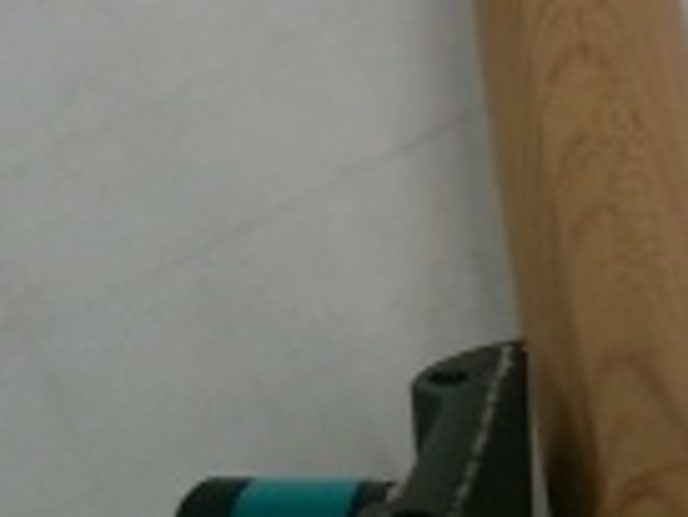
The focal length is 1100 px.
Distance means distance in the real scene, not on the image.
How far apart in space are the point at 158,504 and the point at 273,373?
0.73 inches

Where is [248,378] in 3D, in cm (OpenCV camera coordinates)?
(-1.0, 1.4, 12.7)

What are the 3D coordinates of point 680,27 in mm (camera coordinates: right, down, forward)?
(36, -25, 116)

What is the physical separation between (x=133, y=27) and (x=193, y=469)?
0.055 m

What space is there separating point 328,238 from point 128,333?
0.024m

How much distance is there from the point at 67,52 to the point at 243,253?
0.110 ft

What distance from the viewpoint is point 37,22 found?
14.7 cm

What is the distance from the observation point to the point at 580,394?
0.100 m

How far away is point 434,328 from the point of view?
0.410ft

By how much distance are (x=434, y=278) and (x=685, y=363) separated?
0.037m

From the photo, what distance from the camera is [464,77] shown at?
0.135m

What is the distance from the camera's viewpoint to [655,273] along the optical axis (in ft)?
0.331

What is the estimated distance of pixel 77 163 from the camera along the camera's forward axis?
0.140 m

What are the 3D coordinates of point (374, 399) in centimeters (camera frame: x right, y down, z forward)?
(0.4, 1.6, 12.3)

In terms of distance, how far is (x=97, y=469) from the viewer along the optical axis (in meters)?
0.127

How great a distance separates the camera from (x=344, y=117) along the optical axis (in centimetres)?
13.6

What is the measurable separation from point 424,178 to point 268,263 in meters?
0.020

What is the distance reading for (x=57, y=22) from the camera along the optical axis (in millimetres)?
147
